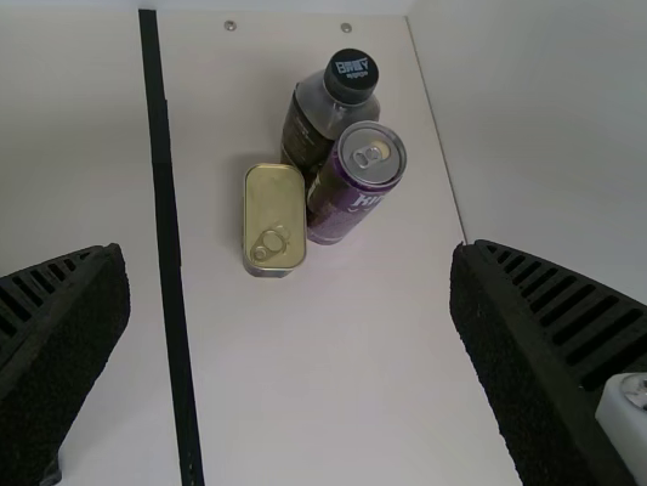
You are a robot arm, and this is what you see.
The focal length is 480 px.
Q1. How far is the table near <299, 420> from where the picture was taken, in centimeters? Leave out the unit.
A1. 43.3

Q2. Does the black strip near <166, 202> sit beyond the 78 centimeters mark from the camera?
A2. No.

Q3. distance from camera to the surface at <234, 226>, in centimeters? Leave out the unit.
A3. 46.9

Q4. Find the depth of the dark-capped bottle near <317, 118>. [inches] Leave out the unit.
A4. 15.1

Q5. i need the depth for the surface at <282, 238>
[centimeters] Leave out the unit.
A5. 42.8

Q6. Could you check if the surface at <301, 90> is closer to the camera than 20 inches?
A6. Yes.

